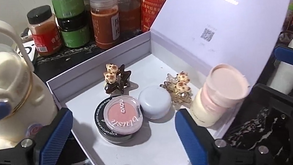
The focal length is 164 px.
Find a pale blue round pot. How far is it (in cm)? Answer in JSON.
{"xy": [155, 104], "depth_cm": 22.6}
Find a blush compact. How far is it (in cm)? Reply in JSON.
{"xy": [122, 113], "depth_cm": 20.8}
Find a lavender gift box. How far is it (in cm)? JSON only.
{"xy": [102, 58], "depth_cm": 28.5}
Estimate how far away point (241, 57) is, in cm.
20.8
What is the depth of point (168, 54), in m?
0.31
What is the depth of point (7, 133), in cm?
12.4
